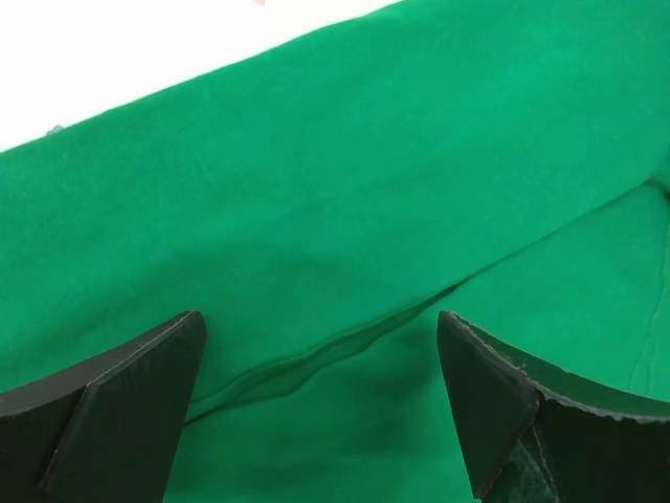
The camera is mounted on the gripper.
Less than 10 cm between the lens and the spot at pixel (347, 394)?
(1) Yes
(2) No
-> (2)
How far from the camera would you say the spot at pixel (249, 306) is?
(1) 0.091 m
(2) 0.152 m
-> (2)
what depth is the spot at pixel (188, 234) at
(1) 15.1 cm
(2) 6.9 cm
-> (1)
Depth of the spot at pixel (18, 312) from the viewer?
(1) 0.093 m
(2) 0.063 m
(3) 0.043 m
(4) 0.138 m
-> (4)
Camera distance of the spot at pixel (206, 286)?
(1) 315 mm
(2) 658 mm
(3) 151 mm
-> (3)
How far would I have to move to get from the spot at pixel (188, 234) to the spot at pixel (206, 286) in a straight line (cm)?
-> 2.0 cm
